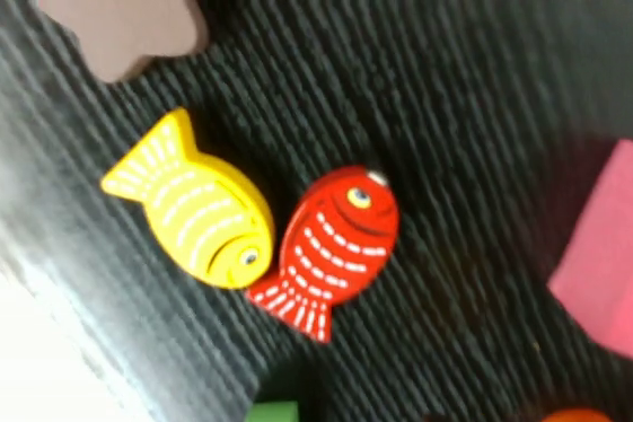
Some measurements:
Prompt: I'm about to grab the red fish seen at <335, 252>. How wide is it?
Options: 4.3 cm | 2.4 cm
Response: 2.4 cm

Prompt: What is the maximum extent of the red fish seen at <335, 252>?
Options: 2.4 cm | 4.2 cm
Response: 4.2 cm

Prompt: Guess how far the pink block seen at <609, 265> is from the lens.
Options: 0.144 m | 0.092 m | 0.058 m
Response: 0.144 m

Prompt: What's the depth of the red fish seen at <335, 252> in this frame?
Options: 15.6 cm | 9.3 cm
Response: 15.6 cm

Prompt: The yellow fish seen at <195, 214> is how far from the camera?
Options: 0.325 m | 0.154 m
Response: 0.154 m

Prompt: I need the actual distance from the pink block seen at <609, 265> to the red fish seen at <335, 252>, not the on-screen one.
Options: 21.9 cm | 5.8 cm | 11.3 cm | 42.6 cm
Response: 5.8 cm

